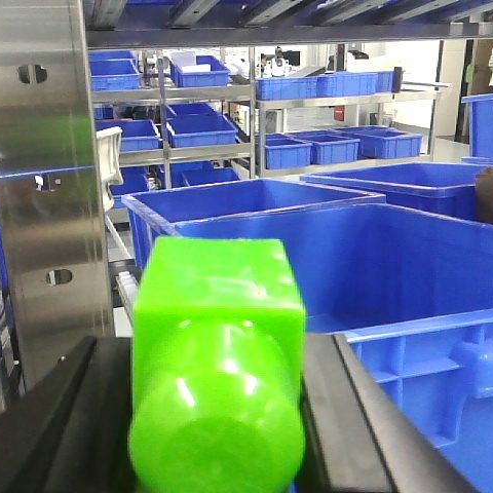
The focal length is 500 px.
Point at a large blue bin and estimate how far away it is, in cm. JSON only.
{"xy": [371, 267], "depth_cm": 73.4}
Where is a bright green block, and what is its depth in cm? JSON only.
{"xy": [217, 349], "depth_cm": 8.0}
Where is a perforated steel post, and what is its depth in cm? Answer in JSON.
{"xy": [33, 175], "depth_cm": 23.4}
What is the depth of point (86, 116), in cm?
23.6
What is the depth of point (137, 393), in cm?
8.5
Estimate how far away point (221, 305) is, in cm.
8.5
